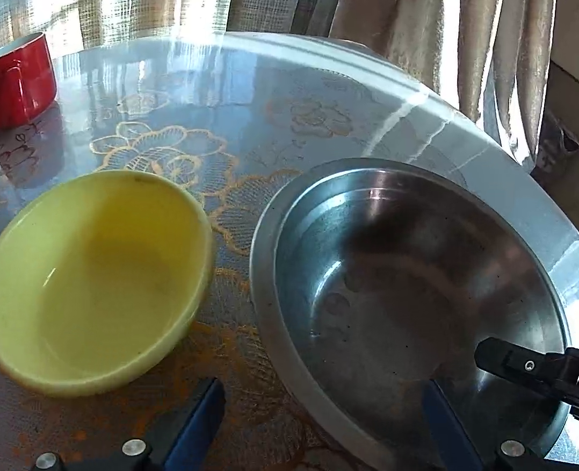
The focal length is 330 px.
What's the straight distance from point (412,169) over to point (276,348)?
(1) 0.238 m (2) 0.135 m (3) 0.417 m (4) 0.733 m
2

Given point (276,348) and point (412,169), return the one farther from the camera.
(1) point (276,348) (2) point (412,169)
2

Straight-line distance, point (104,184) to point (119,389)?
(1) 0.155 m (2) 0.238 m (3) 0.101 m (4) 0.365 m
3

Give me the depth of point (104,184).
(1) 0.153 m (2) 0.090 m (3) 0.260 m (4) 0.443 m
1

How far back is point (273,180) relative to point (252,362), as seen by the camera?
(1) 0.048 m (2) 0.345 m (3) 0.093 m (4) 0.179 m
3

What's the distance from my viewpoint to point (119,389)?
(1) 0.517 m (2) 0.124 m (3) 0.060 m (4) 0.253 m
2

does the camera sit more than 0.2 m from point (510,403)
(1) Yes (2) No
2

